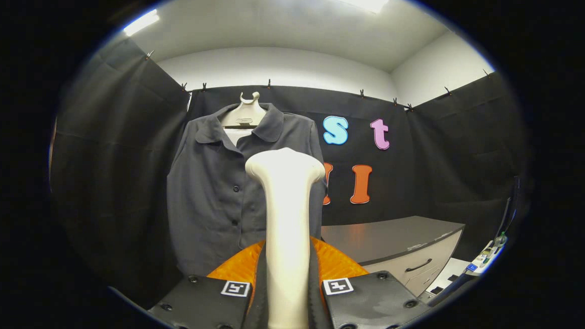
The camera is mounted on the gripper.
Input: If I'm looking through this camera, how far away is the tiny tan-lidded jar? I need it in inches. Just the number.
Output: not in the image
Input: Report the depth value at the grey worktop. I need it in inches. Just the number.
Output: 15.9
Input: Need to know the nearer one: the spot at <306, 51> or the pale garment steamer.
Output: pale garment steamer
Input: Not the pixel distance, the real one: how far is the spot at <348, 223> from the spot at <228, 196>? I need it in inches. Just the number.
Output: 42.3
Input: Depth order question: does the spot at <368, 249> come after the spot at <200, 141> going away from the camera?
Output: no
